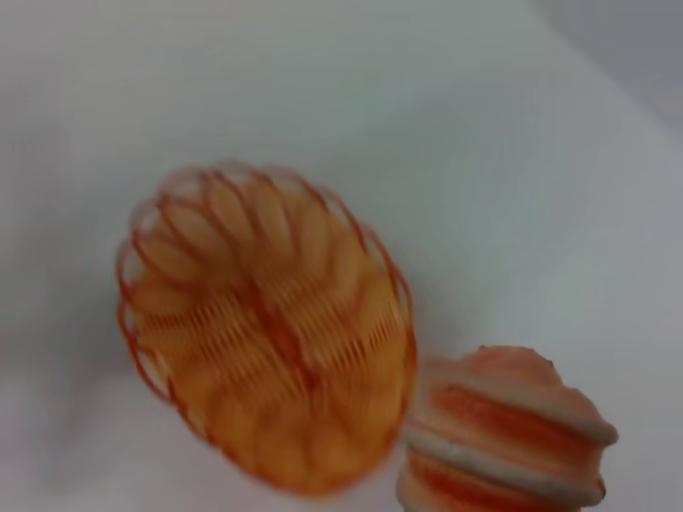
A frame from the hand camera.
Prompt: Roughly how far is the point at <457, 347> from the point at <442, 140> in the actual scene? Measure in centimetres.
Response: 14.0 cm

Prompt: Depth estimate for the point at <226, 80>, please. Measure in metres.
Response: 0.458 m

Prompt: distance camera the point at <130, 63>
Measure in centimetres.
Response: 47.2 cm

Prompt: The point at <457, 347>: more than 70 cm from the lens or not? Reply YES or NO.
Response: NO

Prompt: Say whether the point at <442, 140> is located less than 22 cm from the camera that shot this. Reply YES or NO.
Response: NO

